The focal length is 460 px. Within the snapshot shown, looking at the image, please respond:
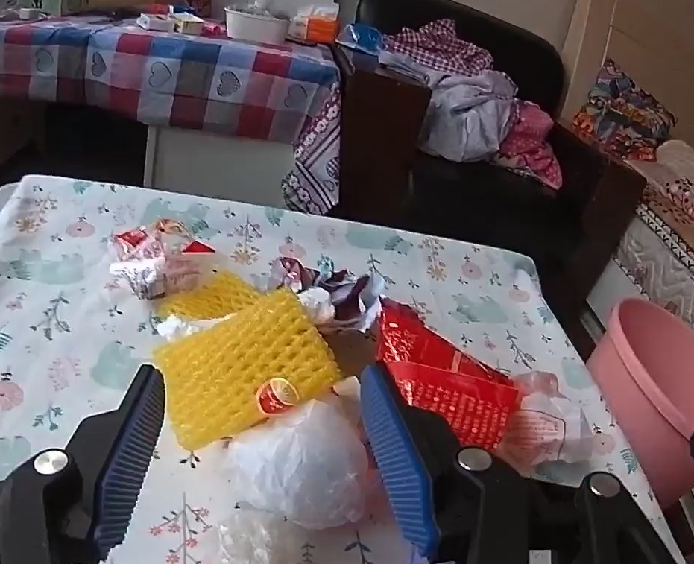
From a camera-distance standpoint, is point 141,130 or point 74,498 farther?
point 141,130

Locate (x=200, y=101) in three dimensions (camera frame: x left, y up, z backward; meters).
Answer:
(0.309, 0.394, -0.908)

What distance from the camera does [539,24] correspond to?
1495 millimetres

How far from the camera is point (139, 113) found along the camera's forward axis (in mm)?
892

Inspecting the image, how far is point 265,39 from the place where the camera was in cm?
102.3

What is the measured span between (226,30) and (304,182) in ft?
1.510

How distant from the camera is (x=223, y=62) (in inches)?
34.14

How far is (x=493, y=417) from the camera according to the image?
218mm

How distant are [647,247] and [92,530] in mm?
1425

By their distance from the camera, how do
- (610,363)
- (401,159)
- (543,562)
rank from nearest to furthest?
(543,562), (610,363), (401,159)

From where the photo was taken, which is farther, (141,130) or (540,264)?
(141,130)

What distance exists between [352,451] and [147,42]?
0.952m

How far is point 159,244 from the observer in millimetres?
272

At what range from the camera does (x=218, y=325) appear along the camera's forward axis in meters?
0.216

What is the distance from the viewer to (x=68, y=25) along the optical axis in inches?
31.12

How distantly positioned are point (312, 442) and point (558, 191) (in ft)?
4.363

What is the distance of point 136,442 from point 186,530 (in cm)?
13.0

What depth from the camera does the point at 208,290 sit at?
0.297 metres

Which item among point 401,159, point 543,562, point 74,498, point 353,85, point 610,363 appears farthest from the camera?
point 401,159

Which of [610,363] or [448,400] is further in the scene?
[610,363]

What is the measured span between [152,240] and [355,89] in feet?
2.476

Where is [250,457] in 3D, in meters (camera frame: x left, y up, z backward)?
(0.038, -0.073, -0.178)

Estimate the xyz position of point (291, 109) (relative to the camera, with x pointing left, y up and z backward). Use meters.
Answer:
(0.114, 0.380, -0.957)
